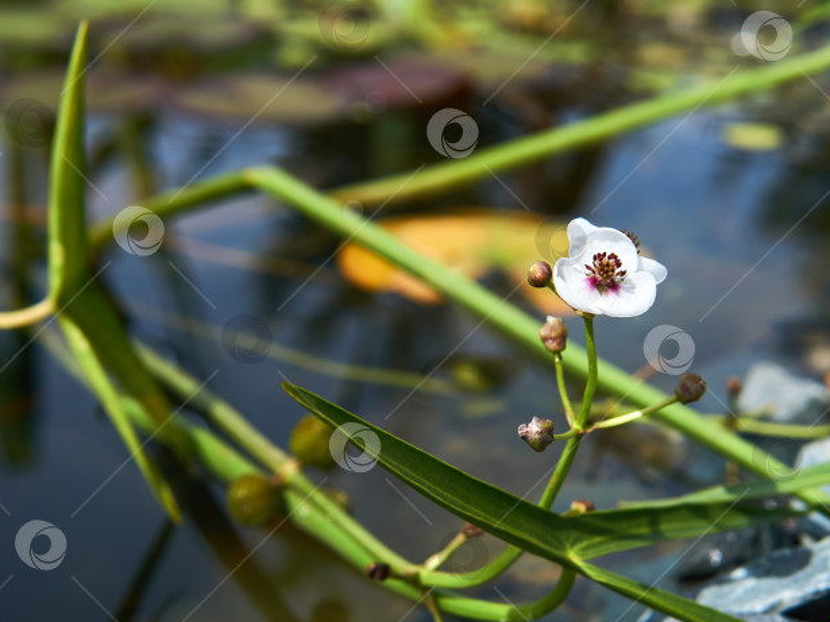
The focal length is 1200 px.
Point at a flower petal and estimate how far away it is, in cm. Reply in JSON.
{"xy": [629, 296], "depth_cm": 22.4}
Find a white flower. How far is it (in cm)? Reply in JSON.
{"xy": [606, 273], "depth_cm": 22.7}
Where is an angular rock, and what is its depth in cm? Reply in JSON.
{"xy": [811, 570], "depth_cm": 28.2}
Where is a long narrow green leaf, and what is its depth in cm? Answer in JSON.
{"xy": [527, 525], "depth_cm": 23.3}
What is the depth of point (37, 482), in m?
0.331
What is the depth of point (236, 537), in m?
0.320
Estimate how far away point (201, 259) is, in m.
0.459
